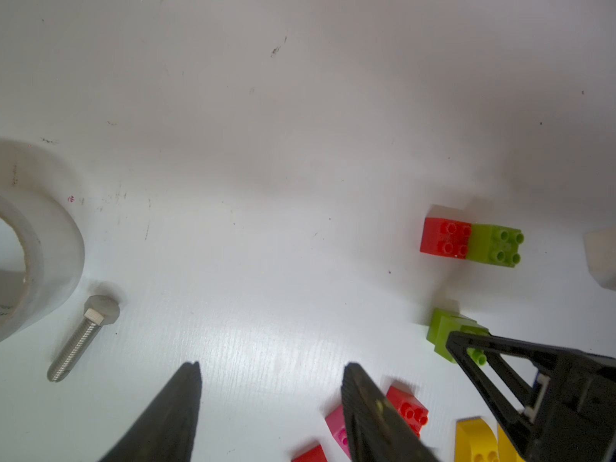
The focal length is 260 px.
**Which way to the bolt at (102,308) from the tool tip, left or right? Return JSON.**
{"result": "left"}

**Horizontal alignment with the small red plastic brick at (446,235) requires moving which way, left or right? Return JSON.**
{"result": "right"}

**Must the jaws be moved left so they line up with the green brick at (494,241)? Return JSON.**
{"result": false}

